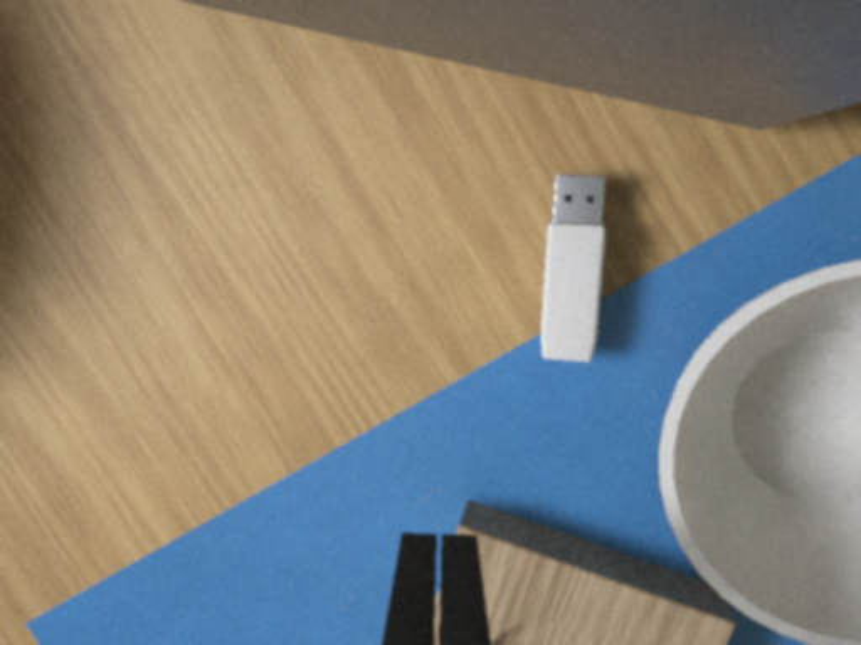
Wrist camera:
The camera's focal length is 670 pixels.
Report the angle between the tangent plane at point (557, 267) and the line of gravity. 88 deg
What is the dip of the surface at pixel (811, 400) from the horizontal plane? 0 deg
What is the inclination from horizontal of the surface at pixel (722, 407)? 38 deg
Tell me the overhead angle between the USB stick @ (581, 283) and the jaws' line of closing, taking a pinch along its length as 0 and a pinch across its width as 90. 89 deg
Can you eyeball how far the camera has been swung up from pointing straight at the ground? 16 deg
